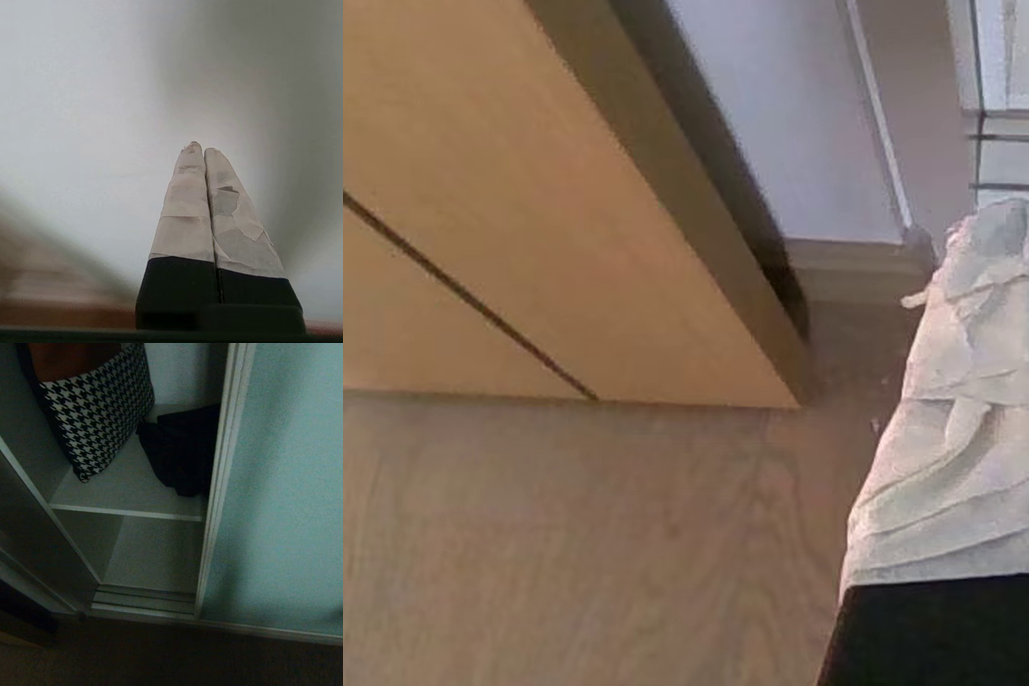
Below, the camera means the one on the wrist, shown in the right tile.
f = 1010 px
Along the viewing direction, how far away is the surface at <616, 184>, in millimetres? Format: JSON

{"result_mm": 453}

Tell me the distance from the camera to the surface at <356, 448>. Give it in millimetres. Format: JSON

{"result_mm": 832}

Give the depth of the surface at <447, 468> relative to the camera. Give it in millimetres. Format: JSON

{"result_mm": 804}

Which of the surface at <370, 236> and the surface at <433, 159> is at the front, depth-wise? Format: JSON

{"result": "surface at <433, 159>"}

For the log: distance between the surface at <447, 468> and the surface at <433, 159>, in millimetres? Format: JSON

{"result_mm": 388}

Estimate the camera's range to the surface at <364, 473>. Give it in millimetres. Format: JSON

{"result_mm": 822}

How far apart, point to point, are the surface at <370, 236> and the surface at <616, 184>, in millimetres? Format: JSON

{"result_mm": 158}

